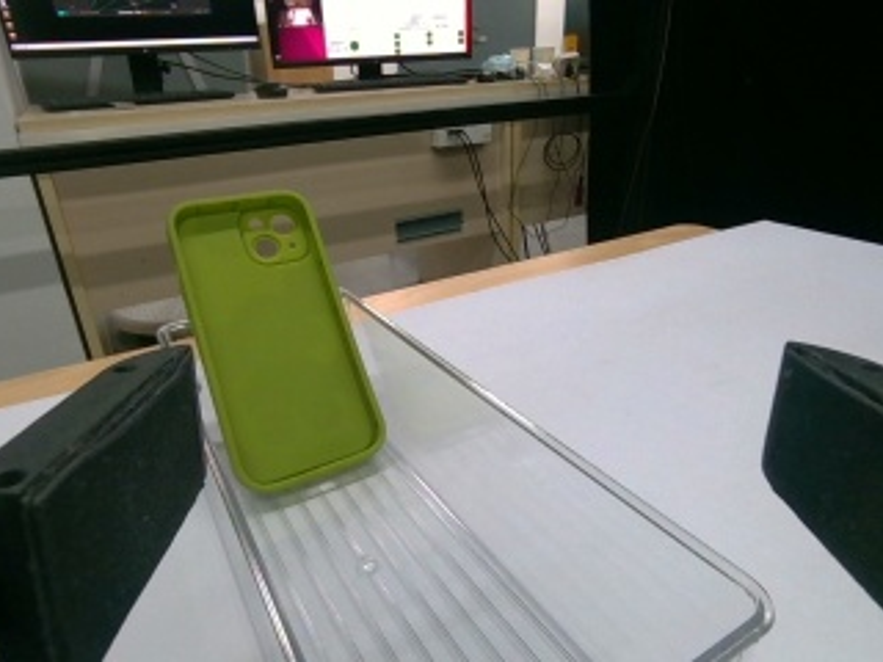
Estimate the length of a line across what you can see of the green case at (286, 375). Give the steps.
True span: about 15.4 cm
Endpoints: (232, 200), (318, 477)
Span in pixels = sqrt((318 - 232)^2 + (477 - 200)^2) = 290 px
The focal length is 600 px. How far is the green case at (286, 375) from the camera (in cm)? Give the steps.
Distance from the camera = focal length * true span / span in pixels = 600 * 15.4 / 290 = 31.9 cm
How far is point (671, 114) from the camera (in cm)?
141.0
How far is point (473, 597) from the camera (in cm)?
22.5
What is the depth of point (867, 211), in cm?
107.5
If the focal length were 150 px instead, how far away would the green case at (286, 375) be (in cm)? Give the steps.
Distance from the camera = focal length * true span / span in pixels = 150 * 15.4 / 290 = 8.0 cm
